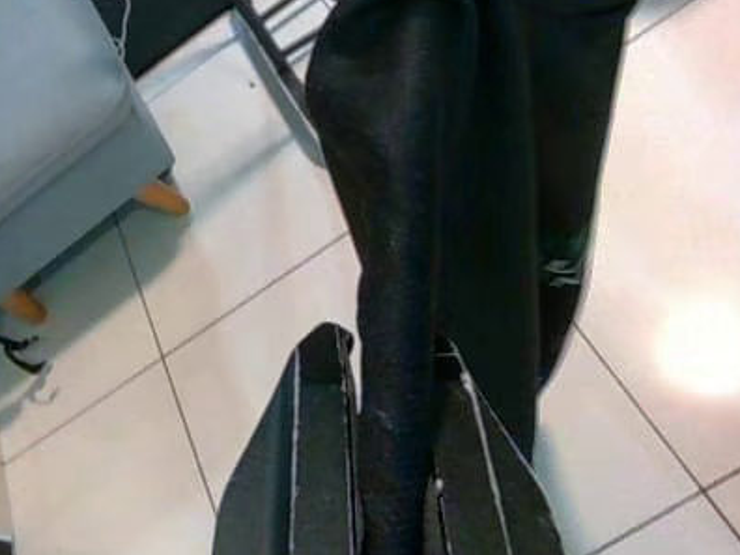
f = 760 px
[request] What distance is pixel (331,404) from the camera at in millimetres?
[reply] 85
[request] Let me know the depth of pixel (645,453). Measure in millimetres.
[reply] 932
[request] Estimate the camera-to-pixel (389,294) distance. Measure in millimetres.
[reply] 82
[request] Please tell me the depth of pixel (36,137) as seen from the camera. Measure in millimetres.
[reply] 992
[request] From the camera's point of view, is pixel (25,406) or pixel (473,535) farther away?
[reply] pixel (25,406)
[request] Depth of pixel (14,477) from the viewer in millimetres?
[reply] 1194
